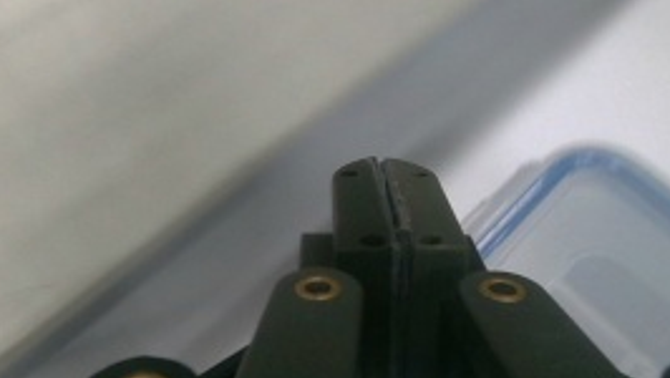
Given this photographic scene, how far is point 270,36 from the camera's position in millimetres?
214

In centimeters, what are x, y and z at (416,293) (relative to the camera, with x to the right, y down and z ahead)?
(1.3, 1.7, 8.6)

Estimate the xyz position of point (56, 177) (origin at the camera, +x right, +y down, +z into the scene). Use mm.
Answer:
(-92, -4, 182)

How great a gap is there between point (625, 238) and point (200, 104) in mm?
165

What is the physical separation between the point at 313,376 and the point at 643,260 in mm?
180

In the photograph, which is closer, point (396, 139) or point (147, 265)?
point (147, 265)

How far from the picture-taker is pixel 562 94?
229 mm

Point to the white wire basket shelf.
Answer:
(122, 107)

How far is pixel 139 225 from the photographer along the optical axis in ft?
0.58

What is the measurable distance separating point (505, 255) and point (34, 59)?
183 mm

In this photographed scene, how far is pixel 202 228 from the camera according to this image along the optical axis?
0.622 ft

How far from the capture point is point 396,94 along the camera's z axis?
0.724ft

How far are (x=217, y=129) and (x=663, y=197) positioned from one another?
0.566ft

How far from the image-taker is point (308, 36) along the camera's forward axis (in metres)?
0.22

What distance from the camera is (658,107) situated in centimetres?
23.1

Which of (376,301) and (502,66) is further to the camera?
(502,66)

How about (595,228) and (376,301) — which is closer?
(376,301)

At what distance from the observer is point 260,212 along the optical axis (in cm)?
19.4
